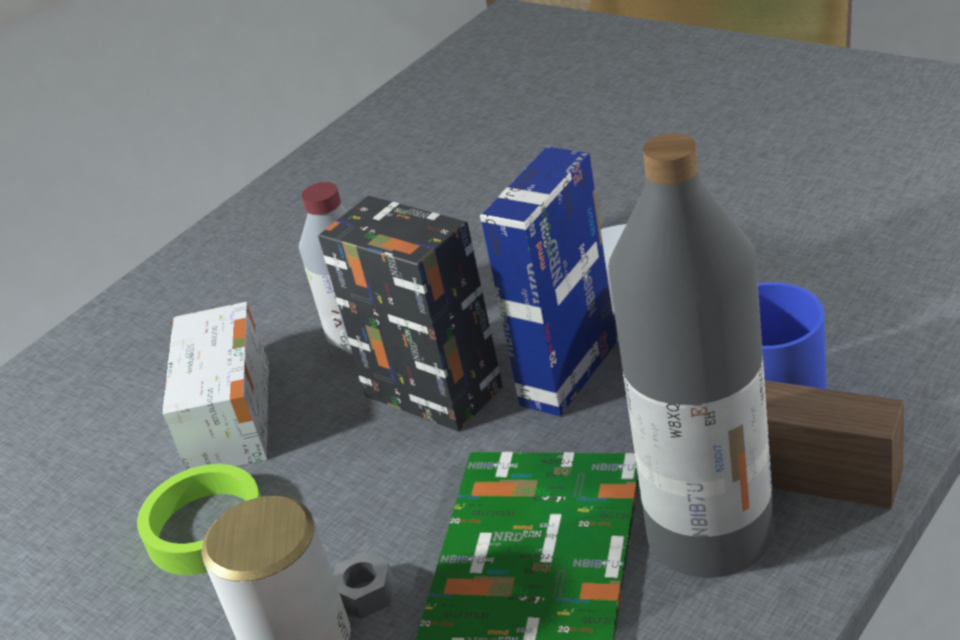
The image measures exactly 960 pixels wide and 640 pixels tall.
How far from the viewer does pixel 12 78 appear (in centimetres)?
371.0

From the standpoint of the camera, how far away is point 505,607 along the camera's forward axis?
3.039 feet

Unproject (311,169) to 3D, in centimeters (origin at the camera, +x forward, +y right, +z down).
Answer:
(147.6, -18.1, -16.2)

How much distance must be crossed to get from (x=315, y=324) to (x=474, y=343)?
0.221 metres

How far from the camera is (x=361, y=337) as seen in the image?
3.603 feet

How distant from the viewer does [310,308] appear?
4.156 ft

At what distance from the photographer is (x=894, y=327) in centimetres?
110.1

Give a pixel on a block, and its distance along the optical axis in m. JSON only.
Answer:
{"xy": [835, 443], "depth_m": 0.932}

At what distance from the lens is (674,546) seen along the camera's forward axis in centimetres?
92.2

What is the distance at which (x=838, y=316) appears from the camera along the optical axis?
1.125 meters

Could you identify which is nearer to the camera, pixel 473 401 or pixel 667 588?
pixel 667 588

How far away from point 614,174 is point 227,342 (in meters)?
0.444

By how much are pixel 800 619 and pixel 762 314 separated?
0.253m

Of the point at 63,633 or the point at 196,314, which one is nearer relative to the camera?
the point at 63,633

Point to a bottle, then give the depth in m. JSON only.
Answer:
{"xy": [693, 369], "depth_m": 0.820}

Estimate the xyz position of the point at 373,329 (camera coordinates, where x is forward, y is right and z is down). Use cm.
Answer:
(108.1, -8.4, 0.7)

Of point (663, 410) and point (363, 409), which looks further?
point (363, 409)

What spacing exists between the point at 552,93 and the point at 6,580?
30.94 inches

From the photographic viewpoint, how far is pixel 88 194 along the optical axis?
3106 mm
